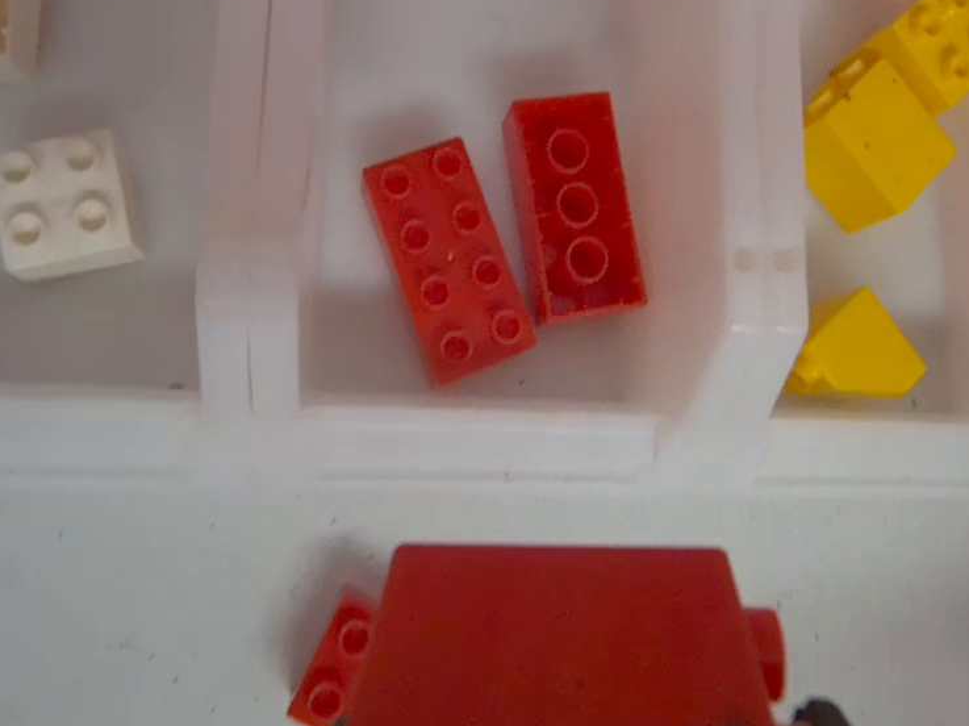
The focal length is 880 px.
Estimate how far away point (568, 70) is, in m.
0.296
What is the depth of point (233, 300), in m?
0.191
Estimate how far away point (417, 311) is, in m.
0.255
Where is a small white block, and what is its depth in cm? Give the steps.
Pixel: (59, 182)
Opposite edges: (47, 140), (75, 272)
Span in pixels = √((75 − 47)² + (272 − 140)²) = 135 px
Physical span ≈ 3.5 cm
Depth = focal length × physical span / span in pixels = 880 × 3.5 / 135 = 22.8 cm
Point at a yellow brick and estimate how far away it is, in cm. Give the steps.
Pixel: (882, 149)
Opposite edges: (822, 89), (912, 205)
Span in pixels = √((912 − 822)² + (205 − 89)²) = 147 px
Physical span ≈ 4.5 cm
Depth = focal length × physical span / span in pixels = 880 × 4.5 / 147 = 26.9 cm
